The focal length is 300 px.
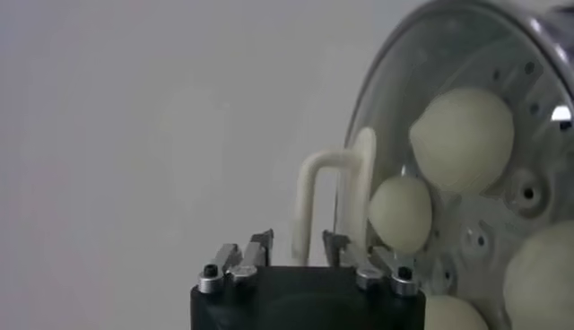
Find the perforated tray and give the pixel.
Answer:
(528, 194)

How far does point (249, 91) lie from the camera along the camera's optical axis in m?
0.511

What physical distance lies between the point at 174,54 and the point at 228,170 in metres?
0.223

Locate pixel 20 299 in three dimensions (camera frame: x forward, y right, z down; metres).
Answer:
(0.542, -0.497, 0.247)

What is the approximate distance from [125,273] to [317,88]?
19.37 inches

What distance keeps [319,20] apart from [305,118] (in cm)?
16.8

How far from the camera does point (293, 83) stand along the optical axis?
0.513 metres

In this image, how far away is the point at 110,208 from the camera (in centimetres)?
53.9

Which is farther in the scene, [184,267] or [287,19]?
[184,267]

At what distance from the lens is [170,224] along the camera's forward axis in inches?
21.61

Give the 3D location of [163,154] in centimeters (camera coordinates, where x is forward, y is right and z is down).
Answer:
(53.2, -22.6, -2.1)

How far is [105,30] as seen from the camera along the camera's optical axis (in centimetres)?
50.8

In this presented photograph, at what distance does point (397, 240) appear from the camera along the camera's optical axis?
29.6cm

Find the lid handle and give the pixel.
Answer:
(307, 206)

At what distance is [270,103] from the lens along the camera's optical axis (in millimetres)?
518

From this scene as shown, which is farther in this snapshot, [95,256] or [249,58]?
[95,256]

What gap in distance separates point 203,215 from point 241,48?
30.6cm

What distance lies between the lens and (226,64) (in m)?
0.504
